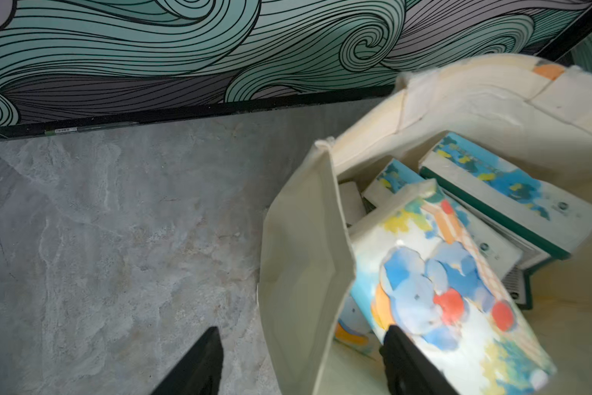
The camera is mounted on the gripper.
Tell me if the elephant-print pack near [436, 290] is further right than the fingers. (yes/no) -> Yes.
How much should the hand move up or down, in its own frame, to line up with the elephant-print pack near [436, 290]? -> It's 4.8 centimetres down.
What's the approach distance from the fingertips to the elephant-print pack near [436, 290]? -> Something like 6.2 centimetres.
